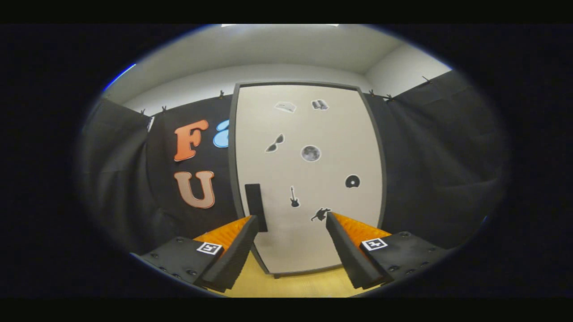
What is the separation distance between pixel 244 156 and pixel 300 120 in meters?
0.172

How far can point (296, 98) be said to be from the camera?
1.183 feet

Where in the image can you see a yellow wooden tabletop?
(286, 284)

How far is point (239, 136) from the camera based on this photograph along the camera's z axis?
33.0 centimetres

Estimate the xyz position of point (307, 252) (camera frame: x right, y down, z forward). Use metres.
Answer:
(0.048, 0.267, 0.333)

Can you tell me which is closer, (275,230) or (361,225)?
(361,225)

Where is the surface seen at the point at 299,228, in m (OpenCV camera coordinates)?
(0.024, 0.170, 0.325)

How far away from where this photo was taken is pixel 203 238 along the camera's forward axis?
0.286 feet

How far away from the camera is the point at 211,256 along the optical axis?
6.2cm

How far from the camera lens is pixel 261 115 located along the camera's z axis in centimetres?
34.3

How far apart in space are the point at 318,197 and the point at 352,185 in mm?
100

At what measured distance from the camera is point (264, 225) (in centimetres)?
31.6

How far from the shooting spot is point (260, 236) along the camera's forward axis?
317 millimetres

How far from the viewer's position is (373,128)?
1.223 feet

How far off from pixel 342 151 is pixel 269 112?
0.715 ft

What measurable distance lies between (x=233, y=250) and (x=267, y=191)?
0.799 feet

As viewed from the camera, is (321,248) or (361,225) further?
(321,248)
